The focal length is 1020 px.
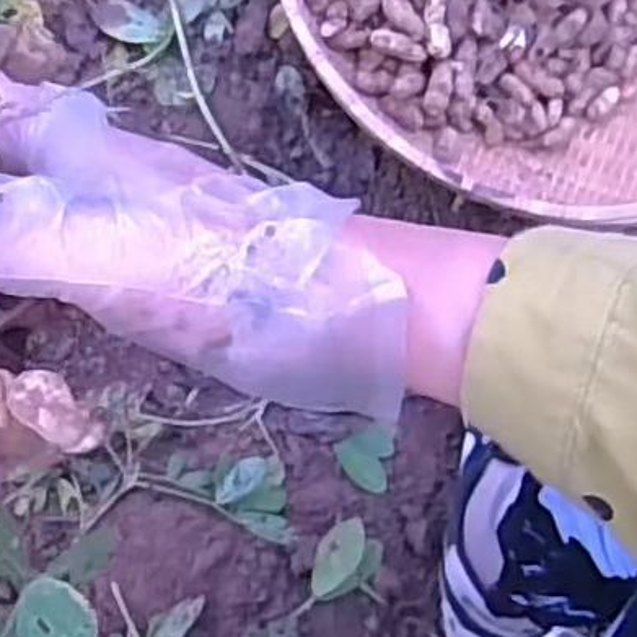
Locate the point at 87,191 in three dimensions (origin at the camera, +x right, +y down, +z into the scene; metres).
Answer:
(-0.052, -0.029, 0.228)

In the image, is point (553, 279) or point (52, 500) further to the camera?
point (52, 500)

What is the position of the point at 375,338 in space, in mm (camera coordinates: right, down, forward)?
(13, 4, 238)

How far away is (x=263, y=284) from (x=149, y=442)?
487 mm

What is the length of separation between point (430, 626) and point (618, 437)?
0.489m

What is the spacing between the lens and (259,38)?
74.5 cm

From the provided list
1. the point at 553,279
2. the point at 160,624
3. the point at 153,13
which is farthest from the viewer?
the point at 153,13

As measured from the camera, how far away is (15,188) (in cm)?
22.1

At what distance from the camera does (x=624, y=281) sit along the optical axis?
23.7cm

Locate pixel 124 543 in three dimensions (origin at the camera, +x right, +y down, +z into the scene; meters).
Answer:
(-0.124, 0.143, 0.664)

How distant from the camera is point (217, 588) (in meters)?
0.669

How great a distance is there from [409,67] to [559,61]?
0.106 metres

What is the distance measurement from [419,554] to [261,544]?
0.107 metres

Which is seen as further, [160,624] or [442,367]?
[160,624]

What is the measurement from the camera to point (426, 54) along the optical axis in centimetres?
67.9

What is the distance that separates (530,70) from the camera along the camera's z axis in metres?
0.699

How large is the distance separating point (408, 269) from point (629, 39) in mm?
541

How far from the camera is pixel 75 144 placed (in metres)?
0.248

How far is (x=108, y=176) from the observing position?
234mm

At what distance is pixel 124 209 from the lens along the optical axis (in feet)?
0.742

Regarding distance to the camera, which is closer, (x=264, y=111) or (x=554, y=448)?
(x=554, y=448)

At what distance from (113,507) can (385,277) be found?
0.479 metres

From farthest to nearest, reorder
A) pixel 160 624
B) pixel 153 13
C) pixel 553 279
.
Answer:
pixel 153 13
pixel 160 624
pixel 553 279
